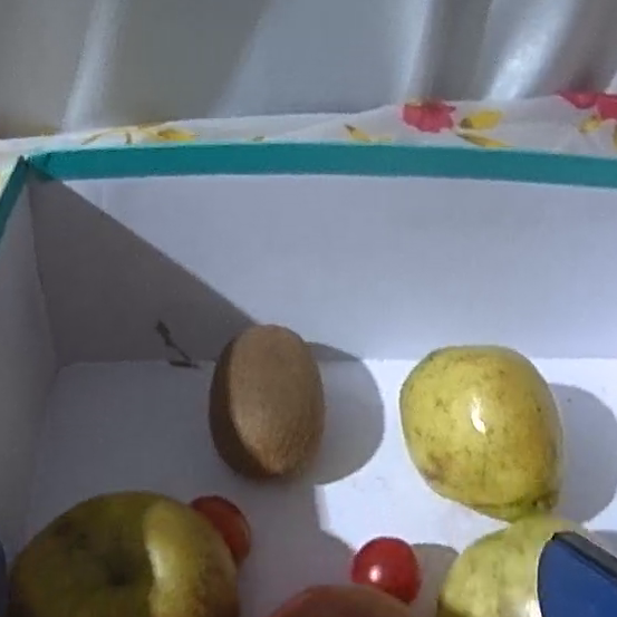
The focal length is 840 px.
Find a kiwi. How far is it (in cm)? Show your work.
Position in the image: (268, 399)
Endpoints: (209, 399), (325, 406)
Size in pixels = sqrt((325 - 209)^2 + (406 - 399)^2) = 116 px
True size: about 4.3 cm
Depth = focal length * true size / size in pixels = 840 * 4.3 / 116 = 31.1 cm
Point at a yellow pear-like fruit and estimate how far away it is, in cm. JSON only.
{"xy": [480, 427], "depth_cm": 27.3}
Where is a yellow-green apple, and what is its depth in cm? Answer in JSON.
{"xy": [125, 600], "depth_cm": 21.8}
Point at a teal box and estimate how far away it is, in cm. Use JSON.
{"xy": [379, 160], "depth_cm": 29.6}
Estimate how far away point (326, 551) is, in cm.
29.6
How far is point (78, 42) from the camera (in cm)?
43.3
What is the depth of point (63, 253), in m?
0.32
